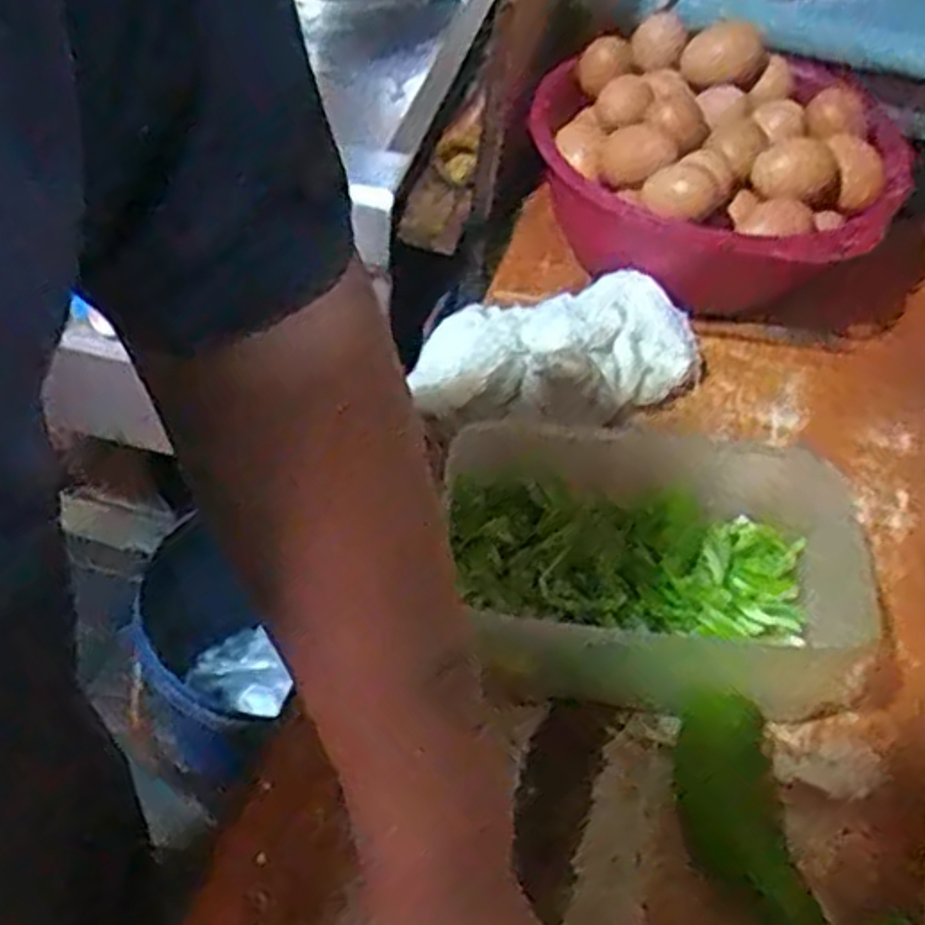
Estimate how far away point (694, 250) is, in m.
0.691
